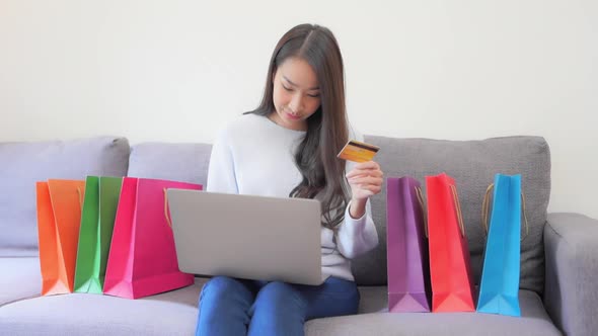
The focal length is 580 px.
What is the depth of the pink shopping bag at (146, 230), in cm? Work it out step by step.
Endpoints: (158, 179), (147, 296)
Actual size ~ 25.8 cm
Size in pixels = sqrt((158 - 147)**2 + (296 - 179)**2) = 118 px
Depth = focal length * actual size / size in pixels = 580 * 25.8 / 118 = 126.8 cm
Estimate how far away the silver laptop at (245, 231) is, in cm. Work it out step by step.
Endpoints: (171, 230), (321, 242)
Actual size ~ 28.4 cm
Size in pixels = sqrt((321 - 171)**2 + (242 - 230)**2) = 150 px
Depth = focal length * actual size / size in pixels = 580 * 28.4 / 150 = 109.8 cm
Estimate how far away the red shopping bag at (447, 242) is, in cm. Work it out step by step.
Endpoints: (444, 172), (452, 312)
Actual size ~ 28.3 cm
Size in pixels = sqrt((452 - 444)**2 + (312 - 172)**2) = 140 px
Depth = focal length * actual size / size in pixels = 580 * 28.3 / 140 = 117.2 cm
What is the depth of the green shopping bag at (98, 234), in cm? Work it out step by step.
Endpoints: (104, 176), (88, 293)
Actual size ~ 26.2 cm
Size in pixels = sqrt((104 - 88)**2 + (293 - 176)**2) = 118 px
Depth = focal length * actual size / size in pixels = 580 * 26.2 / 118 = 128.8 cm
